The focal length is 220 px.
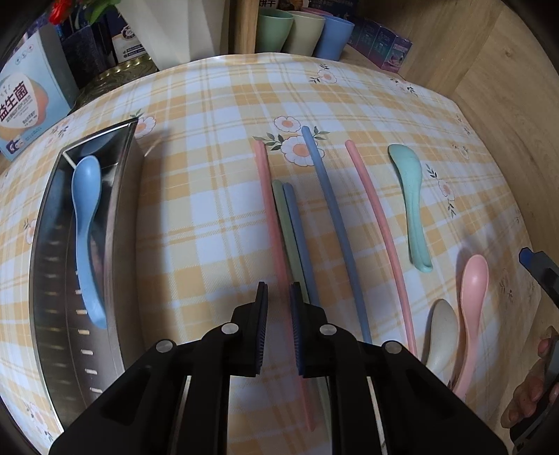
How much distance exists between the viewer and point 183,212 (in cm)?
14.5

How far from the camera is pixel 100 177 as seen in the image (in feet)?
0.43

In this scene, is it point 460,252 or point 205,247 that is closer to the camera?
point 205,247

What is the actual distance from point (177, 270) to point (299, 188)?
0.352 feet

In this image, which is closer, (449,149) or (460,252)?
(460,252)

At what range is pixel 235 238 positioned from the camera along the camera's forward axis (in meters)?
0.14

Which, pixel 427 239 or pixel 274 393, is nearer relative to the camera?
pixel 274 393

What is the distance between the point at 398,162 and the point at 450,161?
14.2cm

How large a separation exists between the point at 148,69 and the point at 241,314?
465 millimetres

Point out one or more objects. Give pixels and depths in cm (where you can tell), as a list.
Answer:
- wooden wall (507, 88)
- blue spoon (86, 224)
- steel tray (121, 224): 10.7 cm
- blue-white box (24, 105)

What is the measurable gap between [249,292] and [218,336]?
2.28 inches

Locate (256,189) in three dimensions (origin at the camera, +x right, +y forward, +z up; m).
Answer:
(-0.016, 0.158, 0.032)

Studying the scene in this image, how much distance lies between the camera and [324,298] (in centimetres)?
13.4

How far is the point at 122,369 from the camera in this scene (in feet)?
0.22

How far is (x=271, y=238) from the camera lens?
0.15 meters

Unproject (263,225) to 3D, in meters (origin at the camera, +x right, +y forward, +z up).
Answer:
(-0.010, 0.148, 0.005)

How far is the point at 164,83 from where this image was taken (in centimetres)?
20.2

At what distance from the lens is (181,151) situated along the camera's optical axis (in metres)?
0.17
